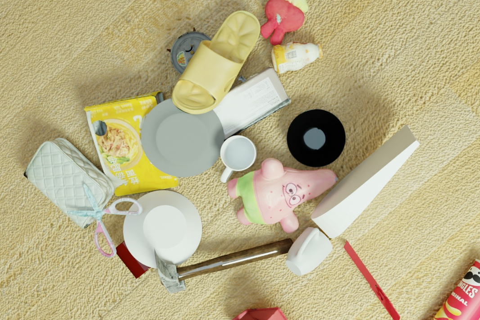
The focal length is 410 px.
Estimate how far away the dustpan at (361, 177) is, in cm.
82.2
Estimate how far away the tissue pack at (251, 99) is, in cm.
91.7
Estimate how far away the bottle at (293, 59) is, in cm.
89.9
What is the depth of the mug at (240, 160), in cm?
90.1
